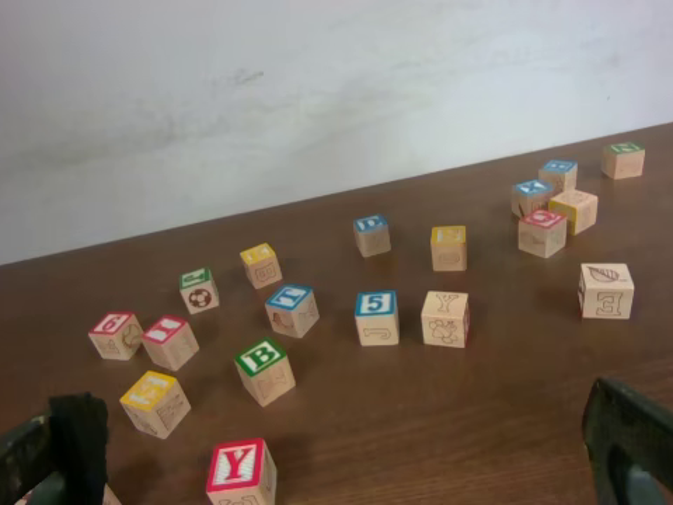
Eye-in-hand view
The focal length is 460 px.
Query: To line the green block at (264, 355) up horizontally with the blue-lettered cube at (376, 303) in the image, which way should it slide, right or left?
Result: Right
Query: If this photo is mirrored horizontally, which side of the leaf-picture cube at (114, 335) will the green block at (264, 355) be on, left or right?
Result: Left
